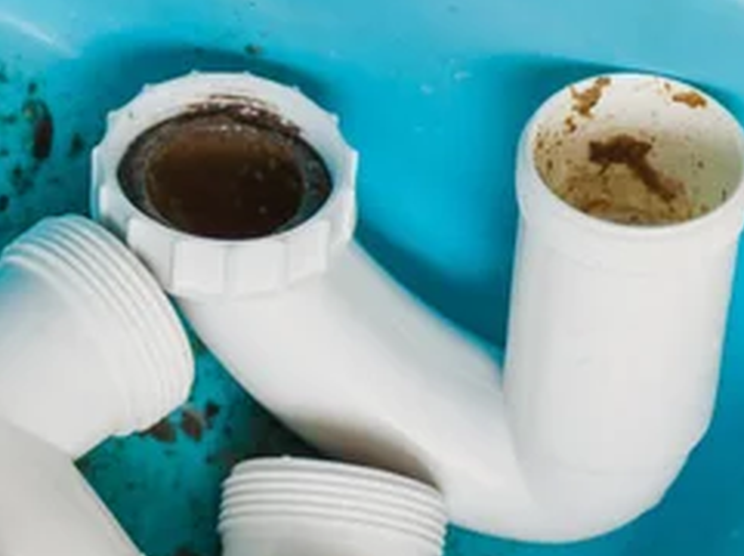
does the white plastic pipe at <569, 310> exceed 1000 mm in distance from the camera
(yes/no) No
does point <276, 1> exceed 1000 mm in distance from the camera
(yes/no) No
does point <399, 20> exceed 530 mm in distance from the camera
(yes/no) Yes
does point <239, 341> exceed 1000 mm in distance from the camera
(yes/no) No
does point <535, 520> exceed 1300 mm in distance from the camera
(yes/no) No
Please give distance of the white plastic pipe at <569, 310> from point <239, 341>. 7.9 cm
